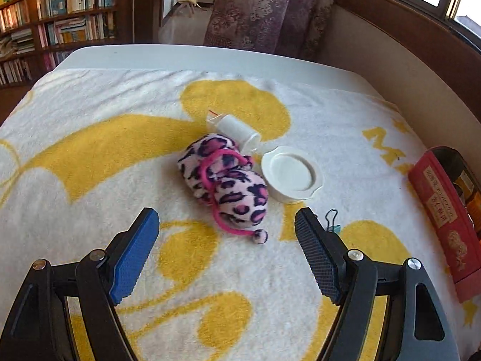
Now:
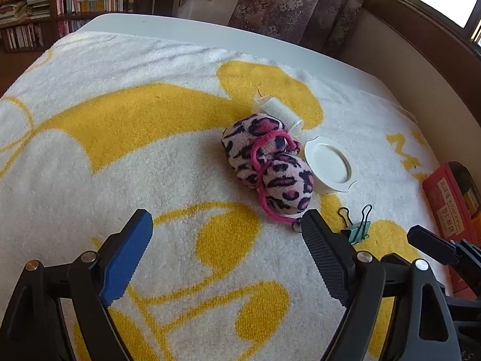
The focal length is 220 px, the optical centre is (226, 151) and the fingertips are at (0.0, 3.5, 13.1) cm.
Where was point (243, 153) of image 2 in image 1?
[195, 174]
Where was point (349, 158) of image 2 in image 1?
[314, 163]
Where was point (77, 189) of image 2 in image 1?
[58, 218]
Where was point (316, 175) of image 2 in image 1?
[272, 186]
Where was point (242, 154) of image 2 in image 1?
[194, 175]
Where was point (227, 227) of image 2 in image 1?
[187, 243]
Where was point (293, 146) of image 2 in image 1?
[243, 162]
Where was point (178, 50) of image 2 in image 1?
[145, 78]
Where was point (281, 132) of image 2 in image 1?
[227, 150]
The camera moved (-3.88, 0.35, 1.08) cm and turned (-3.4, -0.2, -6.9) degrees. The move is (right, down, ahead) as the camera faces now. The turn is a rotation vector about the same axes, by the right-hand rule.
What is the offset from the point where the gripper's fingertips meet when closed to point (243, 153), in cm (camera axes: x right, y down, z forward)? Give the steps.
Same point in image 1: (195, 174)
Lens distortion: small
With the camera's turn undone = (195, 174) rotated by (3.4, 0.2, 6.9) degrees = (194, 157)
Shift in x = 194 - 243 = -49 px
Pixels from centre = 194 - 226 = -32 px
Depth = (focal length · move right - pixels from centre · move ahead) / shift = (220 · (-3.88) - (-32) · 1.08) / (-49) = (-853.6 - (-34.56)) / (-49) = -819.04 / (-49) = 16.7 cm
Right of the camera = (x - centre x) · depth / focal length = (243 - 226) · 16.7 / 220 = 1.3 cm
Down from the camera = (y - centre y) · depth / focal length = (153 - 151) · 16.7 / 220 = 0.2 cm
Offset = (right, down, depth) - fingertips = (1.3, 0.2, 16.7) - (0.0, 3.5, 13.1) = (1.3, -3.3, 3.6) cm
Between the fingers? no
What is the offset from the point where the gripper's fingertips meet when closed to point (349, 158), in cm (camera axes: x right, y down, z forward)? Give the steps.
Same point in image 1: (314, 163)
Lens distortion: too large to triangulate
Depth ≈ 20.4 cm
Right of the camera ≈ 12.9 cm
Down from the camera ≈ 0.7 cm
Offset = (right, down, depth) - fingertips = (12.9, 0.7, 20.4) - (0.0, 3.5, 13.1) = (12.9, -2.8, 7.3) cm
Between the fingers? no
